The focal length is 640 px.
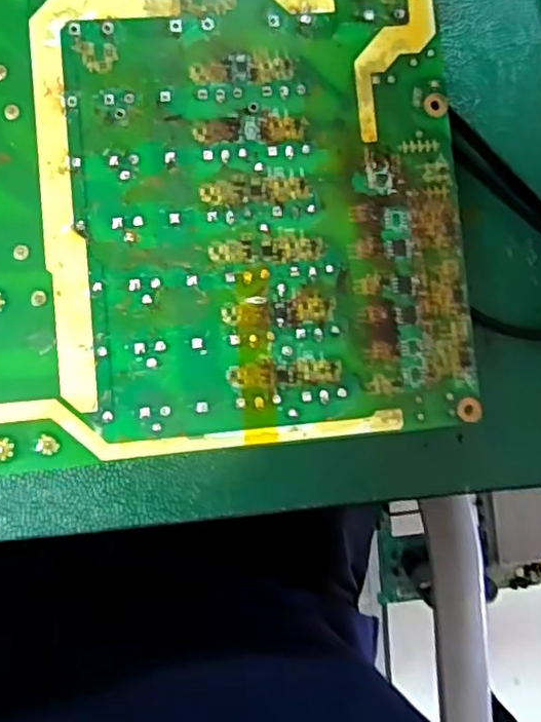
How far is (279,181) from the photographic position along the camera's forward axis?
193mm

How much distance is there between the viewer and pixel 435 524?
44.9cm

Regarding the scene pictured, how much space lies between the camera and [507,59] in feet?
0.803

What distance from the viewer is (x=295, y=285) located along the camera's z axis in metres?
0.197

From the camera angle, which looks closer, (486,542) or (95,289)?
(95,289)

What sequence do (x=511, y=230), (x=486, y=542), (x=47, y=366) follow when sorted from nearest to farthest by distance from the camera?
1. (x=47, y=366)
2. (x=511, y=230)
3. (x=486, y=542)

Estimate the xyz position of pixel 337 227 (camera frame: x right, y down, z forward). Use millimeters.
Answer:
(20, -42, 199)

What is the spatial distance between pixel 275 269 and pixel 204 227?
2.5cm

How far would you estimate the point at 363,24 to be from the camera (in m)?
0.194

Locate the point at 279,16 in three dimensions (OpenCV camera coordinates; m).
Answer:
(0.003, -0.107, 0.188)

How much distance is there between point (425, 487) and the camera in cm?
25.6

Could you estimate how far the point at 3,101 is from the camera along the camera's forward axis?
0.171m

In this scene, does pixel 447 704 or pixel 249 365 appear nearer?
pixel 249 365

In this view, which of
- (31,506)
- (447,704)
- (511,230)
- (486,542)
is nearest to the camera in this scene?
(31,506)

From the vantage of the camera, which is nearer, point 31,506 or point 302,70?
point 302,70

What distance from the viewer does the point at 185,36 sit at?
18.2 cm

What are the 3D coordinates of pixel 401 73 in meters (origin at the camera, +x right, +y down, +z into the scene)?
(0.041, -0.091, 0.198)

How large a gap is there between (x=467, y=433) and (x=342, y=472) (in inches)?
1.92

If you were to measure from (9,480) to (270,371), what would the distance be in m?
0.098

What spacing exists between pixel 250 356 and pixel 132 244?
0.049m

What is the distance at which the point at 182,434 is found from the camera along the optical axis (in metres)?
0.194

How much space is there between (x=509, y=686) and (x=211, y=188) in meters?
0.948
